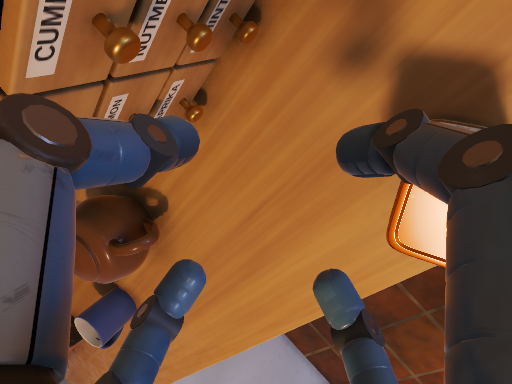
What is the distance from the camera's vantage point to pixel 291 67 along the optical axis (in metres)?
0.35

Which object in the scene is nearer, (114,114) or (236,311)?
(114,114)

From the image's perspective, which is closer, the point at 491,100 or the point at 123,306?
the point at 491,100

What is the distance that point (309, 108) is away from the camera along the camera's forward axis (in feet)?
1.18

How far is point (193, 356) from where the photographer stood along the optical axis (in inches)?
27.83

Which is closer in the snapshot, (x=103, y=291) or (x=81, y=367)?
(x=103, y=291)

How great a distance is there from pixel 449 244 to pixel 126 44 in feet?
0.64

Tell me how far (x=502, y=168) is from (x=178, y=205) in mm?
487

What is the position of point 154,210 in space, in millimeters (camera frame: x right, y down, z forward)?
(-169, 31, 561)

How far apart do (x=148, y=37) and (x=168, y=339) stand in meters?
0.21

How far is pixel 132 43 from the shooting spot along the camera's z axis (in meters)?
0.20

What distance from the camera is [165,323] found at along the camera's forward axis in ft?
0.56

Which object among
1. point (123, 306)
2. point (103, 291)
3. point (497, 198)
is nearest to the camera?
point (497, 198)

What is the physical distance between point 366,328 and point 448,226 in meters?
0.11

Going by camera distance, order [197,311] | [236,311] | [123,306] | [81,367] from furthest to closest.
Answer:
[81,367], [123,306], [197,311], [236,311]

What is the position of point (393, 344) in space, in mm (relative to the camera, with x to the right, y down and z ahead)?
(640, 710, 1569)

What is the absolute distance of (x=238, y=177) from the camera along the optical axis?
44.7 centimetres

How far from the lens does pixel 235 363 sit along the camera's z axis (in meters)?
1.65

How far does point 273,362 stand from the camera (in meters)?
1.77

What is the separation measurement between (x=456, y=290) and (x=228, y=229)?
1.451 ft

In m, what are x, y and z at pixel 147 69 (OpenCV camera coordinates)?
(-0.093, -0.105, 0.289)

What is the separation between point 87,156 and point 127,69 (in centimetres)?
21.0

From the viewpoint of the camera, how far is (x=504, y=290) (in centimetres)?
5.6
